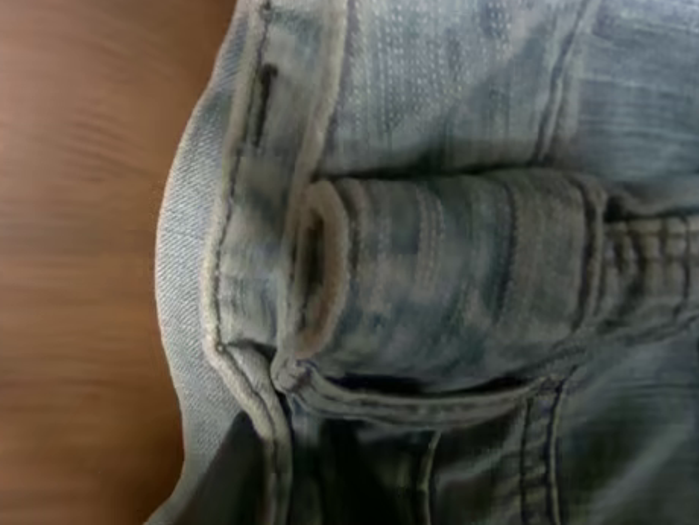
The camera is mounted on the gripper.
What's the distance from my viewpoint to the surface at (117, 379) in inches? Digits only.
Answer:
3.8
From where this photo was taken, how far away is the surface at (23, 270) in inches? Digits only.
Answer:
3.3
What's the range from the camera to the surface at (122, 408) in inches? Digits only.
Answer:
3.9
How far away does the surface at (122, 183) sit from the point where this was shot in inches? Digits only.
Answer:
3.4
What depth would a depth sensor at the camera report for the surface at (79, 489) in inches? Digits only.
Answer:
3.9
